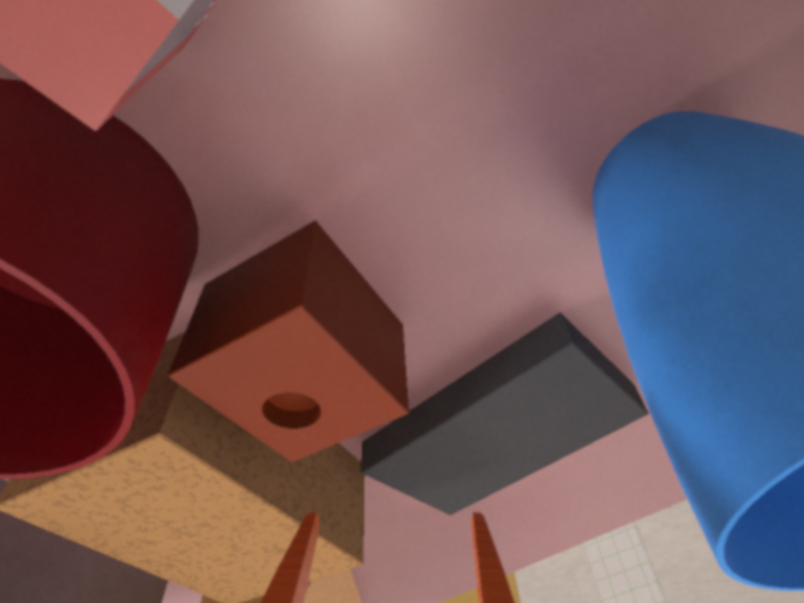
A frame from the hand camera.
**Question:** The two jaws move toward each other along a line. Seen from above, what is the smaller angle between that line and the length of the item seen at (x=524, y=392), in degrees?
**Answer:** 42 deg

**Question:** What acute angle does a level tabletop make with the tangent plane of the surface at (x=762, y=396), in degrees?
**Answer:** 89 deg

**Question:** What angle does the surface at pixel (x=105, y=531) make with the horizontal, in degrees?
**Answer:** 0 deg

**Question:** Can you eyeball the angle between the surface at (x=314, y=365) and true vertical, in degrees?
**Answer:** 90 deg

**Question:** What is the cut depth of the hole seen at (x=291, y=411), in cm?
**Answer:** 0.9 cm

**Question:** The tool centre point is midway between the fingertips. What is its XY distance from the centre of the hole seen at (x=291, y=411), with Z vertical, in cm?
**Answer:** 4.6 cm

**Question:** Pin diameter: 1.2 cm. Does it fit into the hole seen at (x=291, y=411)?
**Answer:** yes

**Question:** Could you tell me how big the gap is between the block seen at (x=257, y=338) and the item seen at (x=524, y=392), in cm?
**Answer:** 4.9 cm

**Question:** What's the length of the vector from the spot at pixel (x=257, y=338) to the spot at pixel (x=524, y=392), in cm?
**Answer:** 13.4 cm

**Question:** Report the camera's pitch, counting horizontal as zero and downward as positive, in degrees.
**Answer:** 50 deg

